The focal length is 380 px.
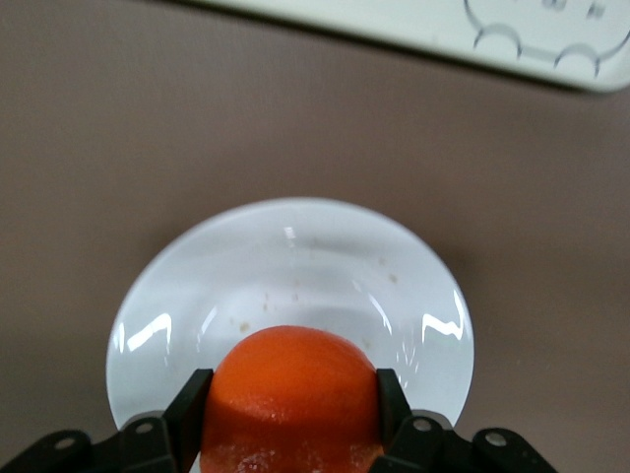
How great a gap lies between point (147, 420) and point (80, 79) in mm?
190

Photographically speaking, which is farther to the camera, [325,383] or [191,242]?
[191,242]

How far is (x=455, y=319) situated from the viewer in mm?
236

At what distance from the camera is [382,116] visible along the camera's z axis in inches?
9.27

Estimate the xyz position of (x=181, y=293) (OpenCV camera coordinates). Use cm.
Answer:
(-8.2, 3.2, 23.0)

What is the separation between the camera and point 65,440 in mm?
103

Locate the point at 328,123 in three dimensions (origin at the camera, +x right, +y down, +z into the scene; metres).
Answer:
(0.006, -0.071, 0.233)

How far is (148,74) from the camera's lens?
213 millimetres

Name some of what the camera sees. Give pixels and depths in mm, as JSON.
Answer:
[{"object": "orange", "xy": [291, 389], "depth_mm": 127}]

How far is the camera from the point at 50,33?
0.203 m

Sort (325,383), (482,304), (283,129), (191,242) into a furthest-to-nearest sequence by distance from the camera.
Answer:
(482,304)
(283,129)
(191,242)
(325,383)

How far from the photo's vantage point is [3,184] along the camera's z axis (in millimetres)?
218

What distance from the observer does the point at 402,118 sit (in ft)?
0.778

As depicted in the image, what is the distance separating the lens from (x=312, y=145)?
0.772 ft

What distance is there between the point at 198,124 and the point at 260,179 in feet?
0.158

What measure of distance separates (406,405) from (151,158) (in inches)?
7.58

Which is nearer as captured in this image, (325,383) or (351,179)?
(325,383)
